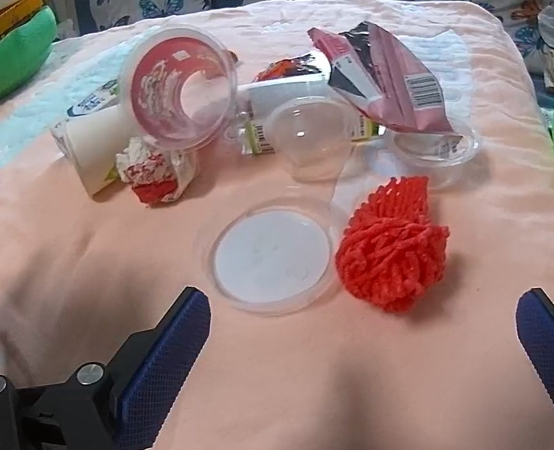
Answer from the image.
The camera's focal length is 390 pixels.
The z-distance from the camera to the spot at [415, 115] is 23.5 centimetres.
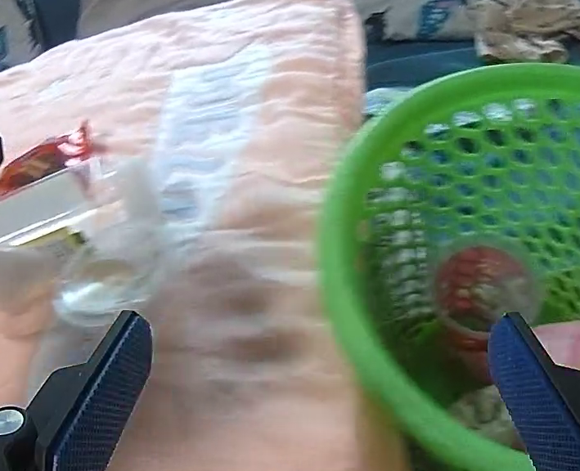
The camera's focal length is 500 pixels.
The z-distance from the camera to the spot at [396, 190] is 29.6 centimetres.
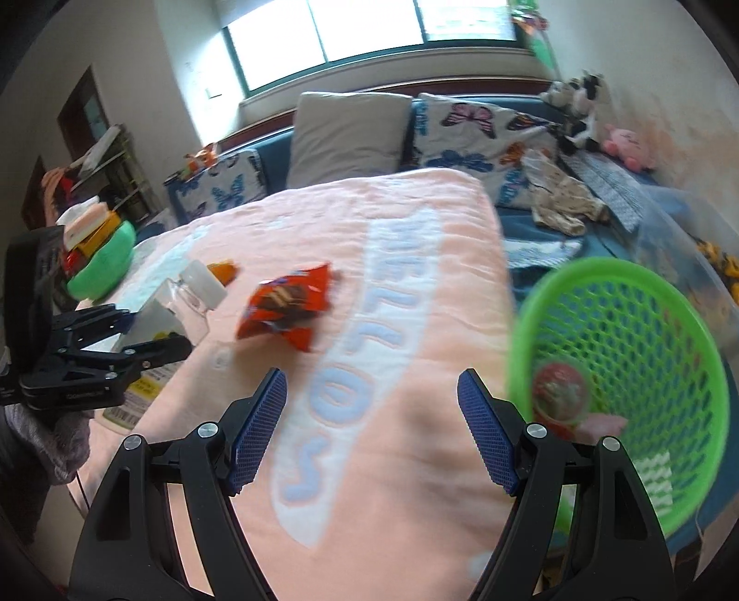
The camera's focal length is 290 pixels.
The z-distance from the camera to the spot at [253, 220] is 50.3 centimetres.
